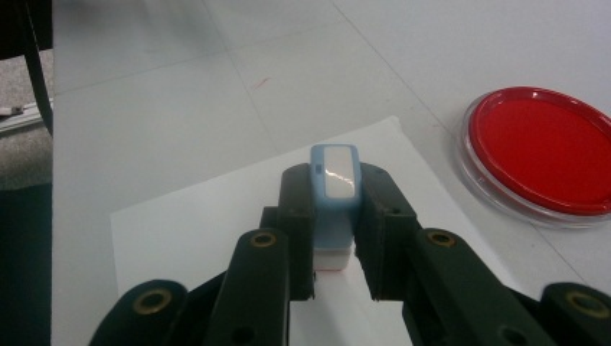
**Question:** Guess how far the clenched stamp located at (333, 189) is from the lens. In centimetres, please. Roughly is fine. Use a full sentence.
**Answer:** The clenched stamp located at (333, 189) appears at a camera distance of 8 cm.

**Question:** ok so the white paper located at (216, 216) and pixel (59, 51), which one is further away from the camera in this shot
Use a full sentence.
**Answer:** From the camera's viewpoint, the farther of the white paper located at (216, 216) and pixel (59, 51) is pixel (59, 51).

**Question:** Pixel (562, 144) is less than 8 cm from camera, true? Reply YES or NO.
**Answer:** NO

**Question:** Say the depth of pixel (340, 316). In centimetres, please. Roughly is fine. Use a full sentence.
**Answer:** From where the picture was taken, pixel (340, 316) is about 12 cm away.

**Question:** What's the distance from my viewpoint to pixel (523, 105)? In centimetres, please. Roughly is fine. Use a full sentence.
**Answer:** Looking through the camera, pixel (523, 105) is about 17 cm away.

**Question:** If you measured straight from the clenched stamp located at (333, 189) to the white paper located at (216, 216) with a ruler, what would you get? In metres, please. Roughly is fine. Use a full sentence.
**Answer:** The segment joining the clenched stamp located at (333, 189) and the white paper located at (216, 216) has a length of 0.08 m.

